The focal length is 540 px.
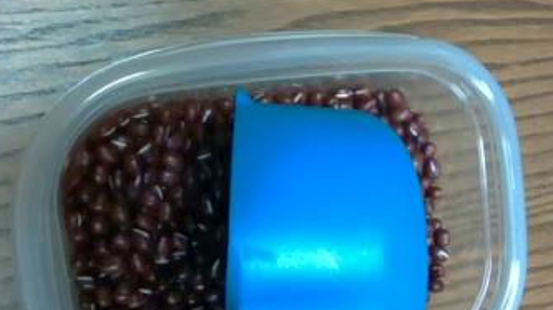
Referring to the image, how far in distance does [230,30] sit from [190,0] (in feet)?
0.065

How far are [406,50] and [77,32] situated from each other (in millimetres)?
119

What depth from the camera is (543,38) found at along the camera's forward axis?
0.285 m

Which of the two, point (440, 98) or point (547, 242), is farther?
point (547, 242)

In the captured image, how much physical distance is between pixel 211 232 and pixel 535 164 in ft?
0.628

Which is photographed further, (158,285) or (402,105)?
(402,105)

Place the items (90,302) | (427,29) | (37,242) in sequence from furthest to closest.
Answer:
(427,29) > (90,302) > (37,242)

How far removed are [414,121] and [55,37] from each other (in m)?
0.136

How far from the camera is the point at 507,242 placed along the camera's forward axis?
7.39 inches

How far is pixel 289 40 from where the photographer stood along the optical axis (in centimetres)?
15.3

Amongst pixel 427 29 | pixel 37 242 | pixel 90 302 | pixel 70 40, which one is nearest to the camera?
pixel 37 242

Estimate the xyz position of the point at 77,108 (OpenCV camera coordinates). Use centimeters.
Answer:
(-5.0, -1.2, 13.3)

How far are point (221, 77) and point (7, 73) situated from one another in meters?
0.093

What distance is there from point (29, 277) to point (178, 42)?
11.4cm

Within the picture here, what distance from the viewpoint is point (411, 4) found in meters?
0.254

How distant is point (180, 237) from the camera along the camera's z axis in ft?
0.561

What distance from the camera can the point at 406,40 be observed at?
169 mm

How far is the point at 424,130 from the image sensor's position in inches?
8.11

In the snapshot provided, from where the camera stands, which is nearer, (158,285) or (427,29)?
(158,285)

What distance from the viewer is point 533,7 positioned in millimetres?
282

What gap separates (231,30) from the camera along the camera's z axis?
221 millimetres

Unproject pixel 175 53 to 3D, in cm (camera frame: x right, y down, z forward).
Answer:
(-2.7, -2.7, 14.3)

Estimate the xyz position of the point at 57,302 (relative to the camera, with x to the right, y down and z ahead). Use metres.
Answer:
(-0.055, 0.037, 0.131)
